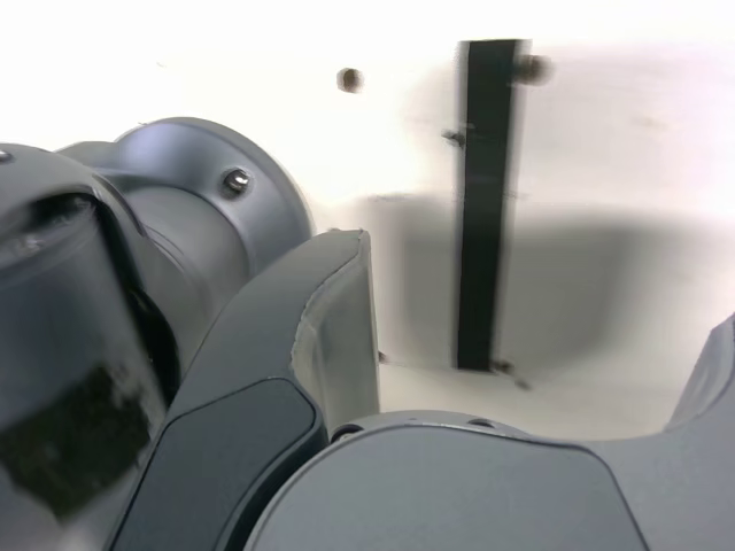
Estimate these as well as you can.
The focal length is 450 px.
the point at (453, 363) observed depth ... 23 centimetres
nearest pick (the point at (165, 56), the point at (177, 472)) ... the point at (177, 472)
range to the point at (392, 325) ... 22 centimetres
the point at (308, 99) depth estimate ... 17 centimetres
sensor-to-point at (170, 70) distance ... 18 centimetres
viewer distance to the point at (362, 47) ... 16 centimetres
real distance the point at (392, 325) to the point at (453, 363) ... 4 centimetres
